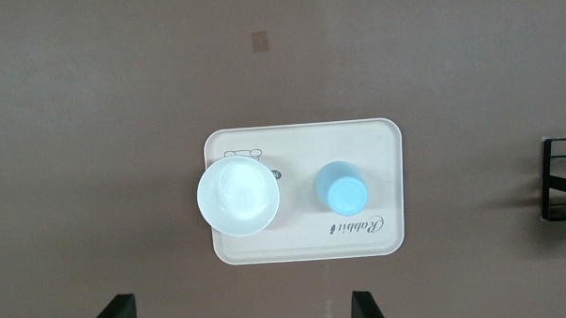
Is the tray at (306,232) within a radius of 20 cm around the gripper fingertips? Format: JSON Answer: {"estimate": false}
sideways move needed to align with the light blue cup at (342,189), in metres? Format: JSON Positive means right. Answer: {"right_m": 0.109}
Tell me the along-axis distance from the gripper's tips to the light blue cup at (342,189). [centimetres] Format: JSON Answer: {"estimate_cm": 32.6}
